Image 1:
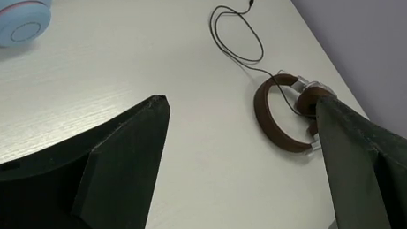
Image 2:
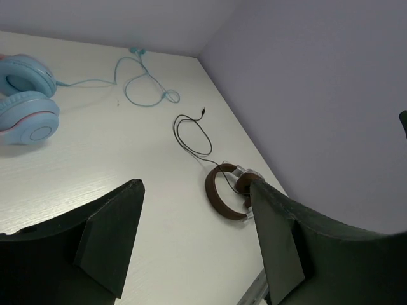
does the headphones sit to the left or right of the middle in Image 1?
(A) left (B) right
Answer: (A) left
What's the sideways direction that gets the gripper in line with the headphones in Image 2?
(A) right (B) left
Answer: (B) left
